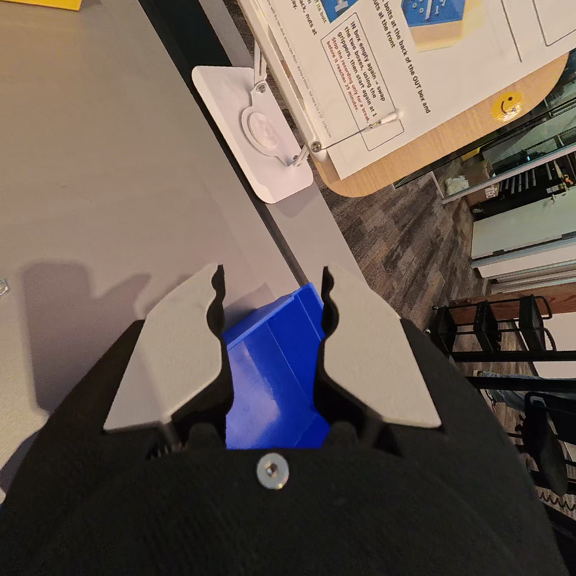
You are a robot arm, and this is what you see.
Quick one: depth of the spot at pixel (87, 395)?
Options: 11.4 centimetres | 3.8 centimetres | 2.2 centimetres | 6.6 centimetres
6.6 centimetres
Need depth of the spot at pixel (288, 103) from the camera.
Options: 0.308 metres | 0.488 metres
0.308 metres
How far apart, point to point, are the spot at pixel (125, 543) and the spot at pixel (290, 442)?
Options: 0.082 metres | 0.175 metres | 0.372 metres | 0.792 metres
0.372 metres
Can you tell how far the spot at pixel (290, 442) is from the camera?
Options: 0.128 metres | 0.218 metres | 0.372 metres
0.372 metres
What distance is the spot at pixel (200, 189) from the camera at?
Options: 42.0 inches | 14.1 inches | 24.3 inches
14.1 inches
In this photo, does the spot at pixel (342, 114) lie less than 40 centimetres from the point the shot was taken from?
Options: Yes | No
Yes
